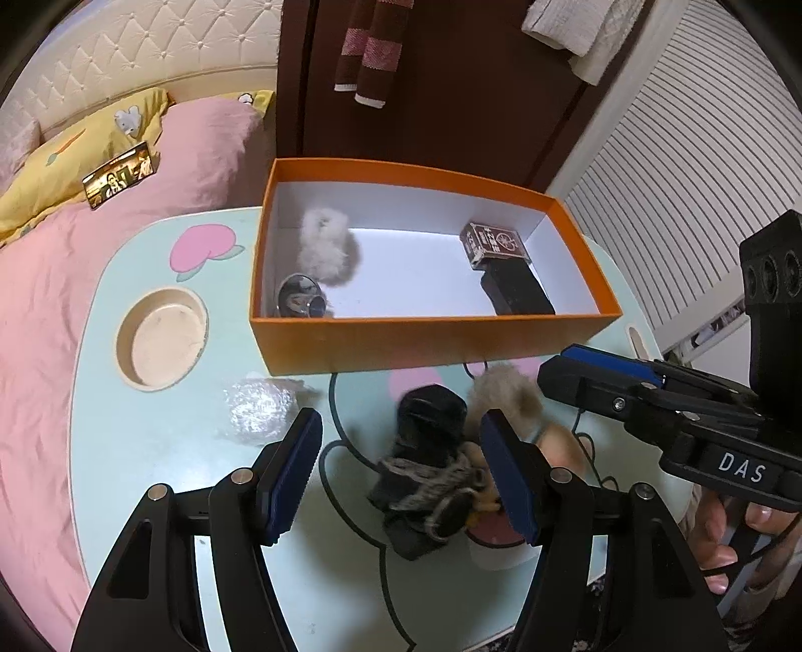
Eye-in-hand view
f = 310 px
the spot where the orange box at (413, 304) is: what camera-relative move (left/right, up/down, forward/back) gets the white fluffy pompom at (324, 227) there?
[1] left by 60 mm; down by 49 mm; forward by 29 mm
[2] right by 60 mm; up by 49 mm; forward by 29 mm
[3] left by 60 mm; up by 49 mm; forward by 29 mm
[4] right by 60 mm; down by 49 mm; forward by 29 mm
[4] right by 60 mm; down by 49 mm; forward by 29 mm
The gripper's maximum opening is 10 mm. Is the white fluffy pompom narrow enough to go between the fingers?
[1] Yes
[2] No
[2] No
